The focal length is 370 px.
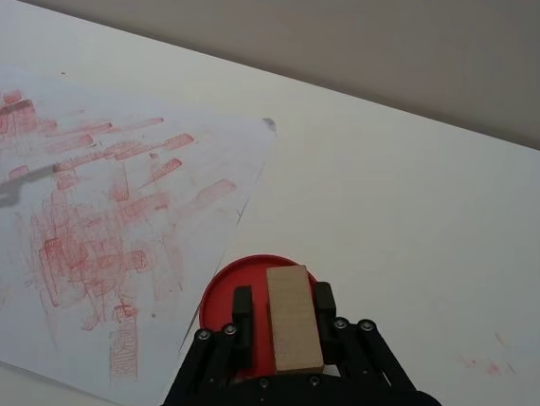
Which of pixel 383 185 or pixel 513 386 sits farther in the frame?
pixel 383 185

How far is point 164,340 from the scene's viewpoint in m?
0.19

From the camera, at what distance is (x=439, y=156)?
0.891 ft

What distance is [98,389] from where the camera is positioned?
0.17m

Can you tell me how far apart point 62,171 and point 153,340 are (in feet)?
0.46

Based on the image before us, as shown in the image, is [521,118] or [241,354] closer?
[241,354]

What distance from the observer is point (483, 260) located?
22.6 cm

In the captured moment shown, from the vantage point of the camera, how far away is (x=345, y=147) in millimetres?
279

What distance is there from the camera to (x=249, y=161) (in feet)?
0.88

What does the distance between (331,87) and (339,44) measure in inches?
1.57

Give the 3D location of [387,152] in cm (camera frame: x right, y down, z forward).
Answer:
(8.7, -3.8, 27.5)

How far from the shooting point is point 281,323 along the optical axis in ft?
0.51

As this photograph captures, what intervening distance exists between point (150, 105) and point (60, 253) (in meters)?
0.14

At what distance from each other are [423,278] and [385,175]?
0.260 ft

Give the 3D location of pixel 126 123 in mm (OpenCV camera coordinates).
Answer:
(-111, -61, 289)

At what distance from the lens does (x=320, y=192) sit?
0.837 feet

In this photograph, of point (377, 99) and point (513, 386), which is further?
point (377, 99)

